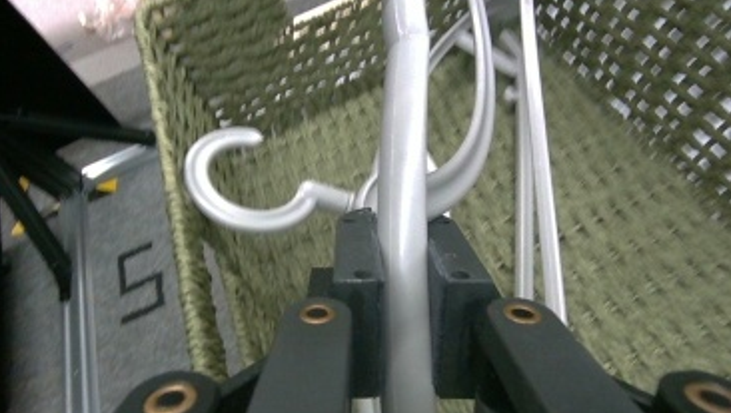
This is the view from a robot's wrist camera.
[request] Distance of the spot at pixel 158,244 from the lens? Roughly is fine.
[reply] About 42 inches
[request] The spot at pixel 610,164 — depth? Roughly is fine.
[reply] About 10 inches
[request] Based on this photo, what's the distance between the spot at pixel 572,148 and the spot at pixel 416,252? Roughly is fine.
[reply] About 9 inches
